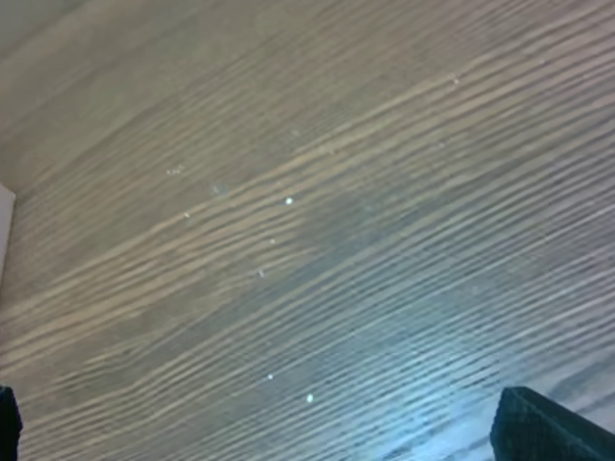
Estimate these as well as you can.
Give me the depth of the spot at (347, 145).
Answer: 281 millimeters
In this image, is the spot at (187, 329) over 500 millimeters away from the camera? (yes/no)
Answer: no
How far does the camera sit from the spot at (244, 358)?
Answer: 231 millimeters
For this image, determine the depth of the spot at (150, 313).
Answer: 263 millimeters
